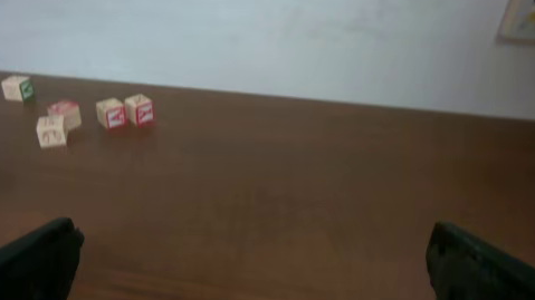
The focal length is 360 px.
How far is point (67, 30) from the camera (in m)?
0.630
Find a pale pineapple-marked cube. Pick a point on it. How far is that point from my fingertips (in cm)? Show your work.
Where the fingertips would meet: at (250, 237), depth ~ 9.5 cm
Pale pineapple-marked cube: at (51, 132), depth ~ 46.1 cm
Ahead = object depth - fingertip depth = 46.1 - 9.5 = 36.6 cm
Right of the fingertips ~ -25.5 cm
Down from the fingertips ~ 0.0 cm
Total distance = sqrt(ahead**2 + right**2 + down**2) = sqrt(36.6**2 + (-25.5)**2 + 0.0**2) = 44.6 cm
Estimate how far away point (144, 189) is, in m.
0.407
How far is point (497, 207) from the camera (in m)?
0.411
